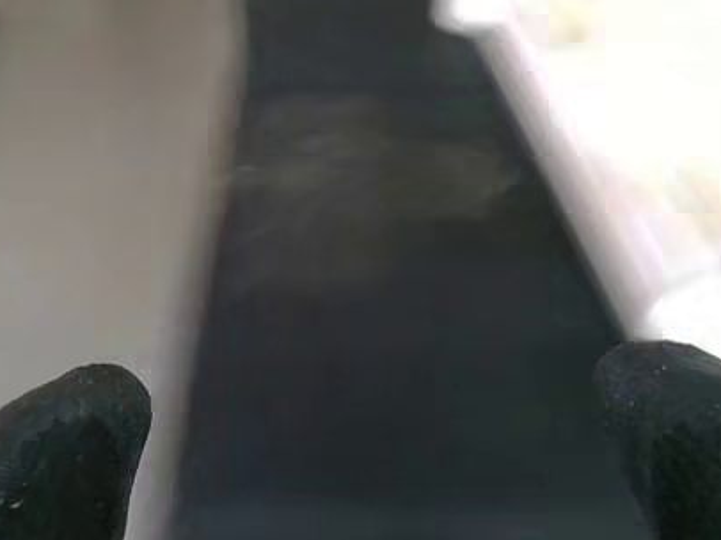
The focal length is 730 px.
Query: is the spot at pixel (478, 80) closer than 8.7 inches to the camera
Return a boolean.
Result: false
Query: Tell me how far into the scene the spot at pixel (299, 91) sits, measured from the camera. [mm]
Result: It's roughly 424 millimeters from the lens.
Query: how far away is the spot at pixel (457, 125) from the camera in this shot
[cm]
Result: About 39.7 centimeters from the camera.
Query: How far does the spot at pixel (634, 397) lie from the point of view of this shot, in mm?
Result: It's 93 millimeters away.
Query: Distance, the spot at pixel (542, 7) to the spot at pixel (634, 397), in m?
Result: Roughly 0.393 meters in a straight line.
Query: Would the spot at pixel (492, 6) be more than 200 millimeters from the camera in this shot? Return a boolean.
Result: true
